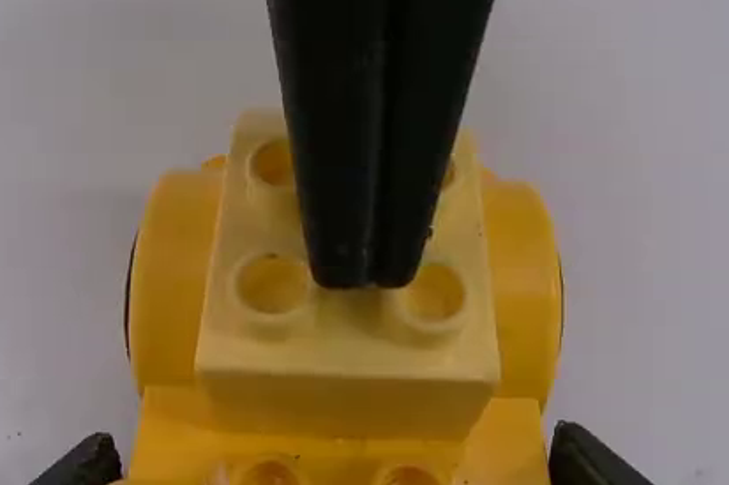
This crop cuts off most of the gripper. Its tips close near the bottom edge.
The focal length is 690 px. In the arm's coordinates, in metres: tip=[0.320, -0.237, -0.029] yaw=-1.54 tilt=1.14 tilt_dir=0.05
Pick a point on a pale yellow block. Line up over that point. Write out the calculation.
Pale yellow block: pixel (348, 394)
Spot straight below the gripper: (333, 466)
Offset right in the picture ≈ 0.003 m
Offset up in the picture ≈ 0.000 m
Picture right, in the arm's axes = (cos(yaw), sin(yaw)) = (cos(-1.54), sin(-1.54)) = (0.031, -1.000)
Picture up, in the arm's axes = (-sin(yaw), cos(yaw)) = (1.000, 0.031)
Move = offset right * picture right + offset up * picture up = 0.003 * (0.031, -1.000) + 0.000 * (1.000, 0.031) = (0.000, -0.003) m
Target = tip + move = (0.320, -0.237) + (0.000, -0.003) = (0.320, -0.240) m
Length of the move = sqrt(0.000^2 + (-0.003)^2) = 0.003 m
Lined up before moving (within 0.02 m)? 0.003 < 0.02, so yes
